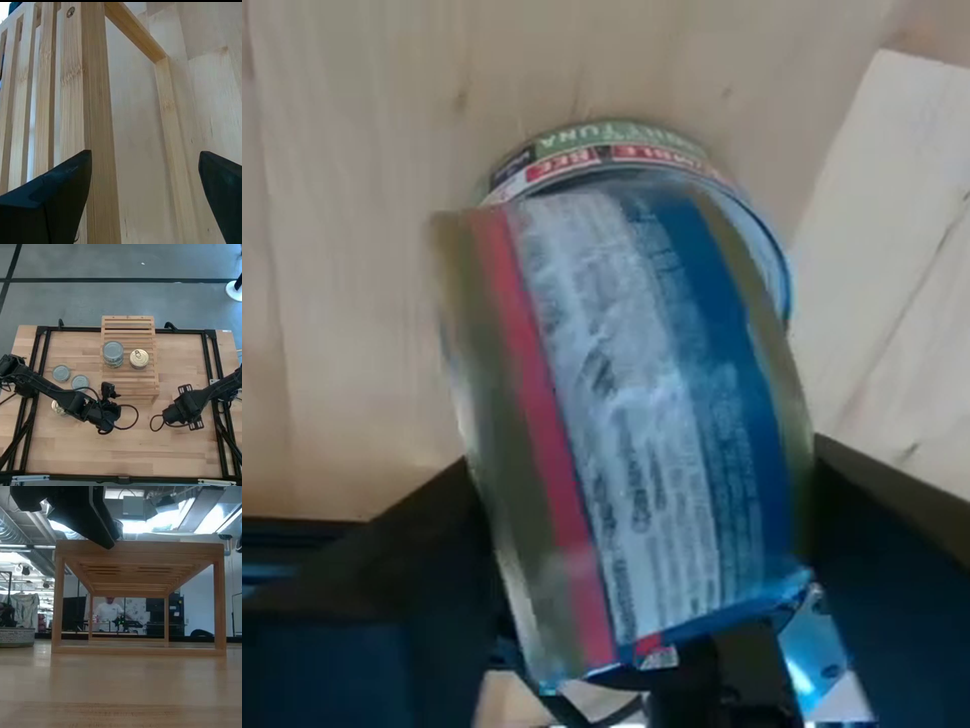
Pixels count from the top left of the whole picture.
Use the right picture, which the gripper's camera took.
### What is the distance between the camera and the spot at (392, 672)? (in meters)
0.058m.

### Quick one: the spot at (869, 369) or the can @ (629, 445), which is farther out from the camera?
The spot at (869, 369).

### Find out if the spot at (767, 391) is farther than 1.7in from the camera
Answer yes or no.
Yes.

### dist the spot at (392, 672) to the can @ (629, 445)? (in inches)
1.4in.

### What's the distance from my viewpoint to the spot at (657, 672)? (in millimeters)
253mm.

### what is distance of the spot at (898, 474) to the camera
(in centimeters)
9.0cm.

